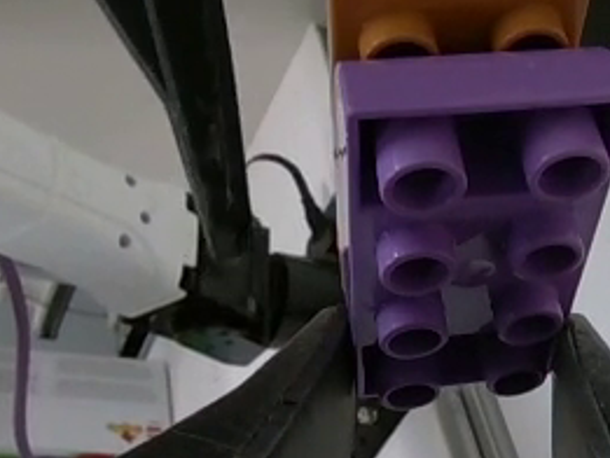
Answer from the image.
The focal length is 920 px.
How far is the surface at <71, 108> from me, looking through this camera?
1. 33.5 centimeters
2. 83.6 centimeters
3. 132.1 centimeters
4. 52.9 centimeters
-> 2
Estimate how far from the lens the surface at <358, 3> is.
1. 15.7 centimeters
2. 10.3 centimeters
-> 2
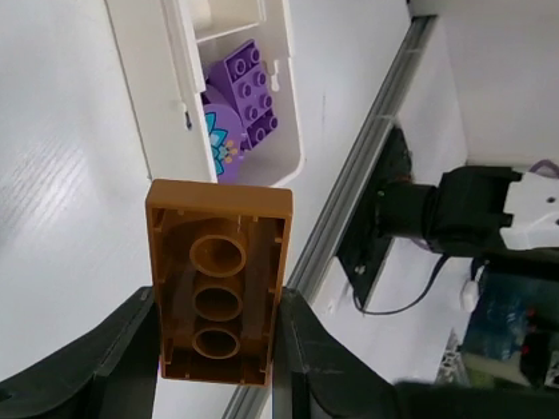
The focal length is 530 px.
How far is the surface at <528, 270> from me, looking through this camera?
1. 714.6 centimeters
2. 408.2 centimeters
-> 2
Estimate how far from the lens the surface at <228, 343> is.
1. 14.1 centimeters
2. 30.3 centimeters
-> 1
